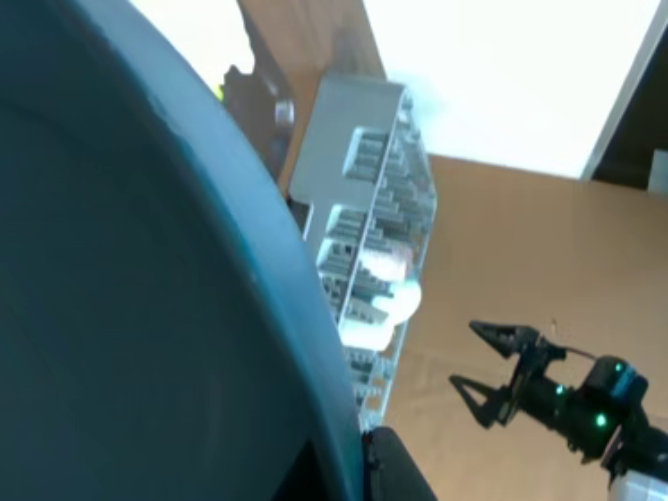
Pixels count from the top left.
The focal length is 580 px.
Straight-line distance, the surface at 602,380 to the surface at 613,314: 381 mm.
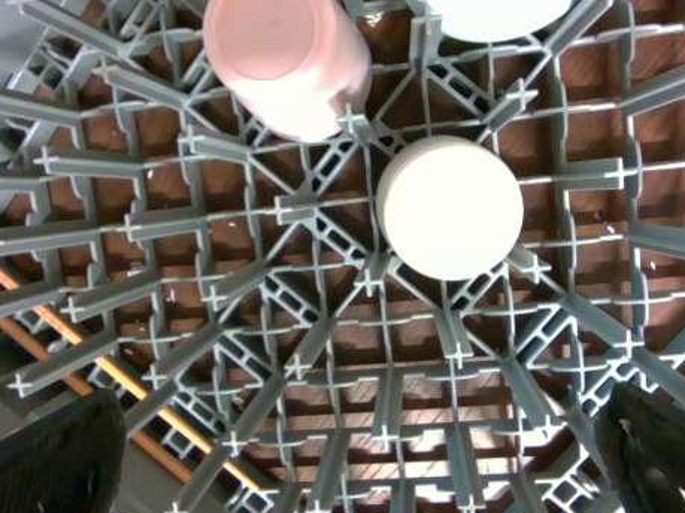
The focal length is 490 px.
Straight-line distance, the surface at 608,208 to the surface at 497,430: 152 mm.
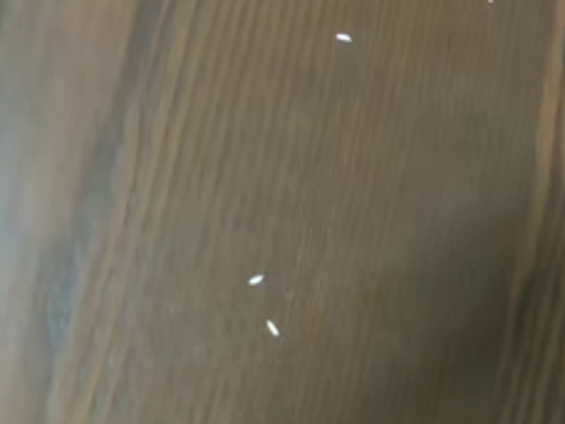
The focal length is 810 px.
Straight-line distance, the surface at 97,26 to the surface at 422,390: 207 mm.
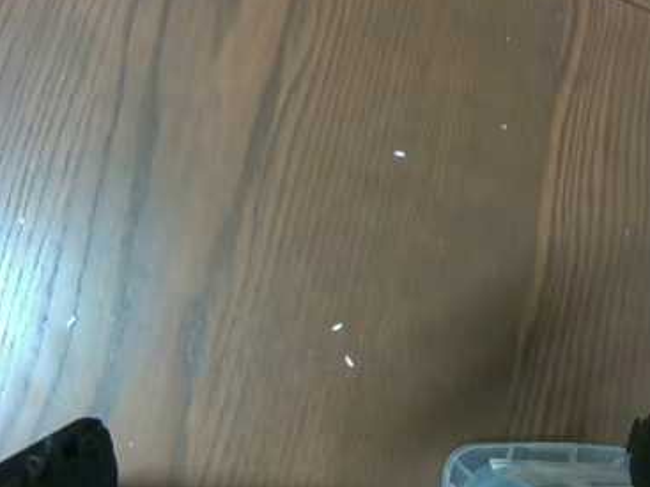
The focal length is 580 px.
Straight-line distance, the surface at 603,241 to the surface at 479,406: 143 mm.
